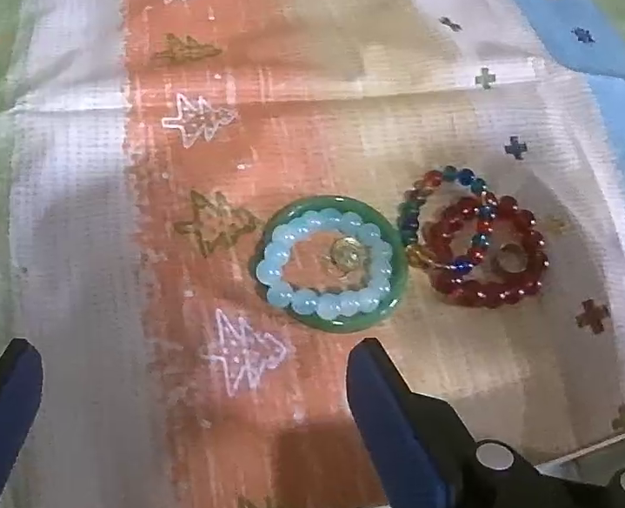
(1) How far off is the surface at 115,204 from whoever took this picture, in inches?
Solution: Along the camera's viewing axis, the surface at 115,204 is 9.9 inches out.
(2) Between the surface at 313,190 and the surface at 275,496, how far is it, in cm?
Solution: In the real scene, the surface at 275,496 and the surface at 313,190 are separated by 15.4 centimeters, point to point.
